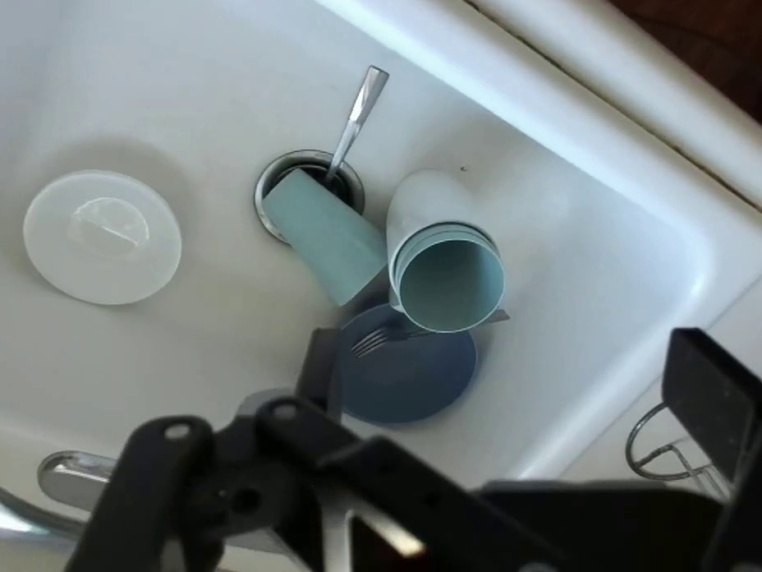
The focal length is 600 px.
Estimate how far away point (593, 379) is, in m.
0.569
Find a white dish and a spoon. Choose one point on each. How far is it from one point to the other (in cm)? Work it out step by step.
White dish: pixel (102, 236), depth ≈ 59.4 cm
Spoon: pixel (359, 116), depth ≈ 58.1 cm
Gap in the image plane ≈ 27.8 cm
Depth gap = 59.4 - 58.1 = 1.3 cm
Distance = √(gap in the image plane² + depth gap²) = √(27.8² + 1.3²) = 27.8 cm
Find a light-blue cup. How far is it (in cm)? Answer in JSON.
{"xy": [325, 236], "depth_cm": 58.3}
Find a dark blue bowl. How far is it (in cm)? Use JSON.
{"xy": [411, 378], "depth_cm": 72.8}
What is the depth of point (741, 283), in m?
0.492
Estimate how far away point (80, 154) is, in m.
0.564
